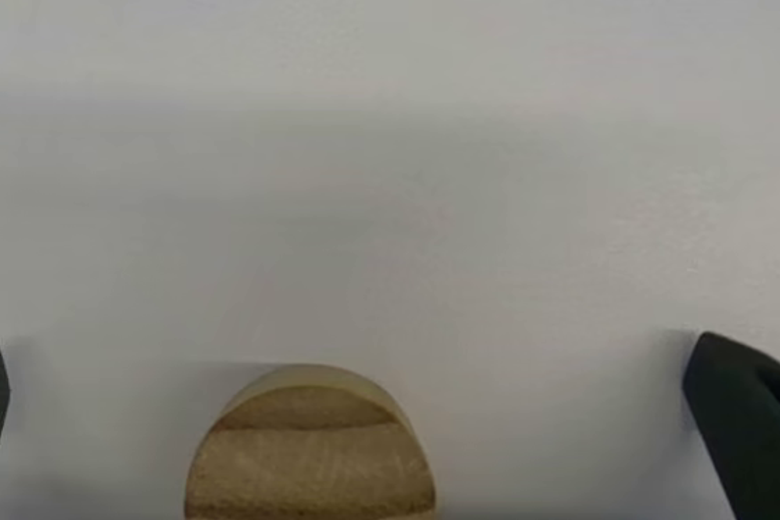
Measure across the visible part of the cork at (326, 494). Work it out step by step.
Real size ≈ 3.1 cm
Edges: (185, 494), (437, 494)
Size in pixels = 437 - 185 = 252 px
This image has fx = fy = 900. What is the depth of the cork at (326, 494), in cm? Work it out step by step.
Depth = focal length × real size / size in pixels = 900 × 3.1 / 252 = 11.1 cm
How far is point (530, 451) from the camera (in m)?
0.131
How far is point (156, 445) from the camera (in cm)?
13.6
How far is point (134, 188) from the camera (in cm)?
12.8
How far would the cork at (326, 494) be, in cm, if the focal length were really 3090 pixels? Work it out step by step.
Depth = focal length × real size / size in pixels = 3090 × 3.1 / 252 = 38.0 cm
